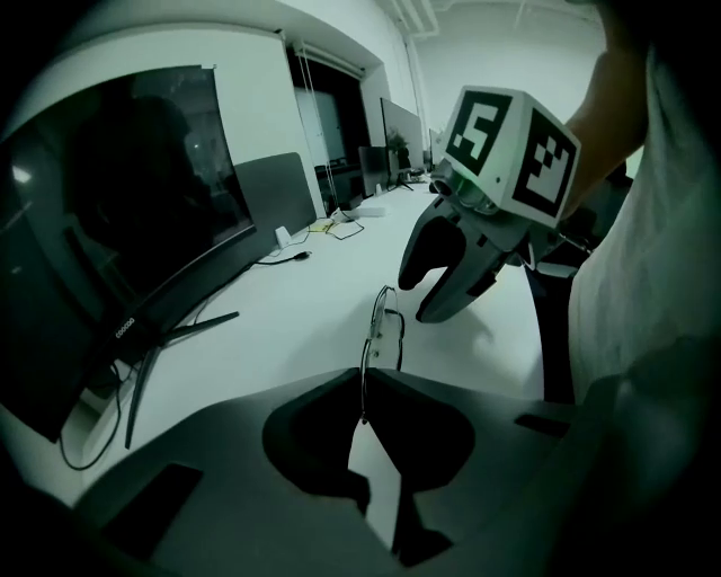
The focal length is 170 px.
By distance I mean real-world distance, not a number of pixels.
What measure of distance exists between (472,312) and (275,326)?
287mm

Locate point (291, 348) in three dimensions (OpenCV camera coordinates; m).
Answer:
(-0.093, 0.083, 0.209)

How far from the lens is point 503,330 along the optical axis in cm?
17.1

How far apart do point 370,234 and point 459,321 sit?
0.325m

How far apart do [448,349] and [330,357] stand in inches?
5.43

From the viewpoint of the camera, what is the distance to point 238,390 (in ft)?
0.549

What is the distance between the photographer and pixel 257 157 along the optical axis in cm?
51.5

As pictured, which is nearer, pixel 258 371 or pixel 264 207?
pixel 258 371

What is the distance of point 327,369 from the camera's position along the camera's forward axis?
0.596 feet

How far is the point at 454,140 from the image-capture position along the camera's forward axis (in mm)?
92

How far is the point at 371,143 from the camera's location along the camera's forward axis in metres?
1.240

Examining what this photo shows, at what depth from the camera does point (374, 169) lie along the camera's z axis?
79.6cm

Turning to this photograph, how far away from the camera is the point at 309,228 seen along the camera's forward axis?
56.8 centimetres

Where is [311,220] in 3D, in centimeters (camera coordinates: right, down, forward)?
(-17.6, -23.8, 56.6)

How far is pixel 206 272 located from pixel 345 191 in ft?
3.743

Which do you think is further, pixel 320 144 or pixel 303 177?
pixel 320 144

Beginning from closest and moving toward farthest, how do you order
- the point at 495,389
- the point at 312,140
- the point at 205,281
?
the point at 495,389, the point at 205,281, the point at 312,140
